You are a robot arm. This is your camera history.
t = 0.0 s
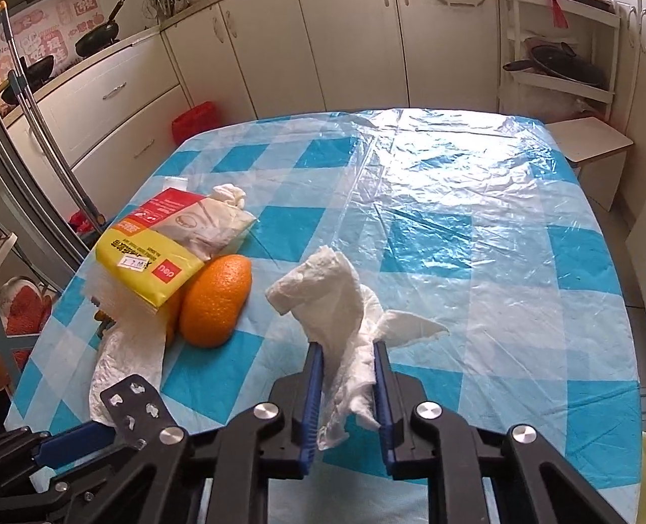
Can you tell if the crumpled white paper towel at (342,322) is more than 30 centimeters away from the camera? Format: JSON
{"result": false}
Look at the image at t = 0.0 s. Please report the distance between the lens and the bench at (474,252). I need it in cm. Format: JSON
{"result_cm": 17.5}
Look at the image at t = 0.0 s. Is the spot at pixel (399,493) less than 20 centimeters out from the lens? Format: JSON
{"result": true}
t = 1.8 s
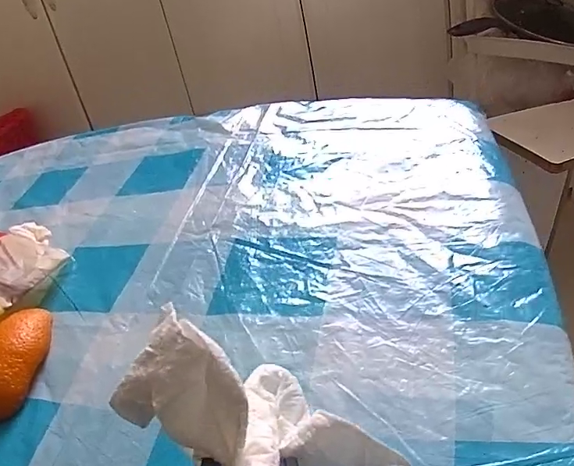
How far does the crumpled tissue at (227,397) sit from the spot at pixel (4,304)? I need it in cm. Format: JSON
{"result_cm": 17.5}
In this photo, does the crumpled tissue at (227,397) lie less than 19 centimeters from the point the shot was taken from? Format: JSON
{"result": true}
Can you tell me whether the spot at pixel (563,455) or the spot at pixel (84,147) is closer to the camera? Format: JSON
{"result": "spot at pixel (563,455)"}
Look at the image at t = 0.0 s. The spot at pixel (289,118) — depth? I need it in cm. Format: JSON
{"result_cm": 38.0}
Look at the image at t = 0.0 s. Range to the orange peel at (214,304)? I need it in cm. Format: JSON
{"result_cm": 17.7}
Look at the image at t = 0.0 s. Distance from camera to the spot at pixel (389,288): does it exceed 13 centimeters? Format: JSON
{"result": true}
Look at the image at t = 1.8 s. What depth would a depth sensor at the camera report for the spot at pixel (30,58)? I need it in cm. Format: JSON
{"result_cm": 133.2}
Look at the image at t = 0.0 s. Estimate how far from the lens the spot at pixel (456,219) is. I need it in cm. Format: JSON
{"result_cm": 19.6}
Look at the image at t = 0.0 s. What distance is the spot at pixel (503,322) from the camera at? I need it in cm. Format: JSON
{"result_cm": 14.0}
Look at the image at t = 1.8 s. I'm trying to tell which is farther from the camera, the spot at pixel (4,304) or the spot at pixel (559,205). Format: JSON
{"result": "spot at pixel (559,205)"}
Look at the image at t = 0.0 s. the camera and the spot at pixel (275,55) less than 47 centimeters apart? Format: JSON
{"result": false}
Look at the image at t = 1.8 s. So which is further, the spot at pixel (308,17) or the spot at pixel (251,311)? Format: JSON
{"result": "spot at pixel (308,17)"}
